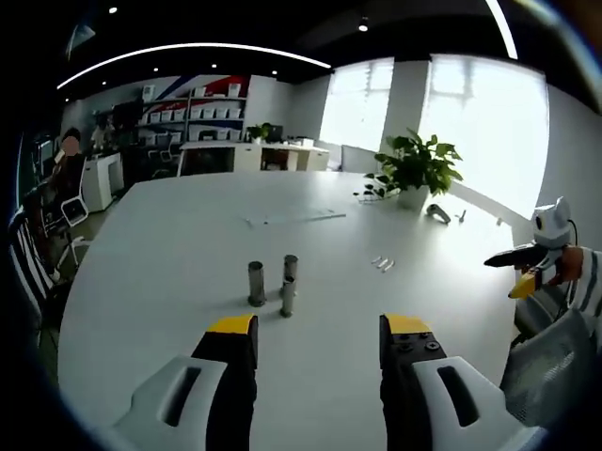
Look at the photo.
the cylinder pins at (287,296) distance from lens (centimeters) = 23
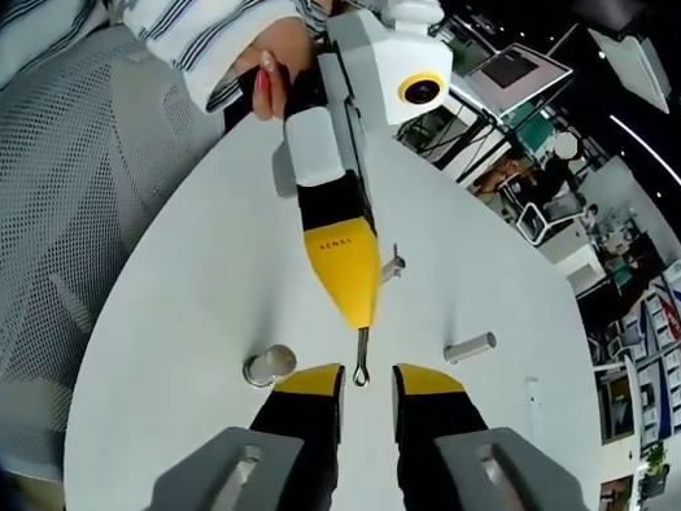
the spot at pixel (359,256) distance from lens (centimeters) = 11
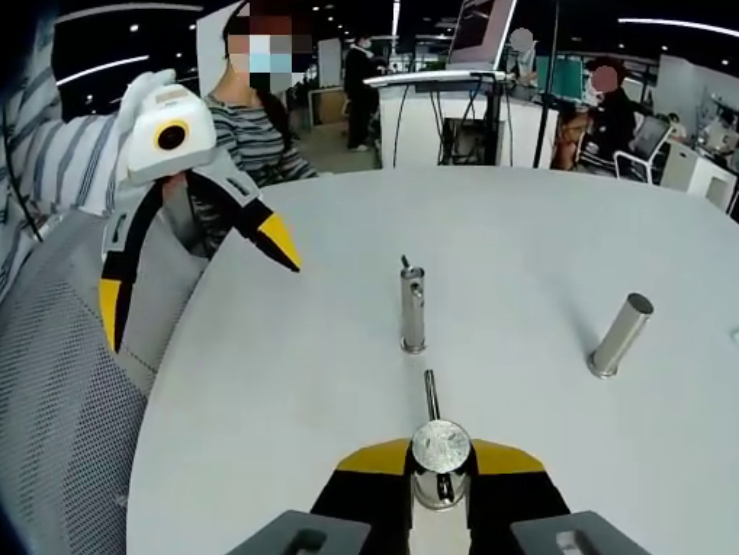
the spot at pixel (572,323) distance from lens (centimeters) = 21
